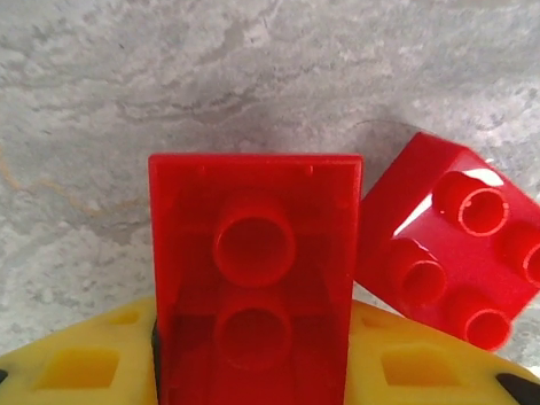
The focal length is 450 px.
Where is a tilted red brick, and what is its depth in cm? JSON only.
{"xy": [461, 238], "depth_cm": 8.3}
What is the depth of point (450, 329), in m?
0.085
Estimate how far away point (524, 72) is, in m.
0.095
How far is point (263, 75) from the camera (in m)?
0.093
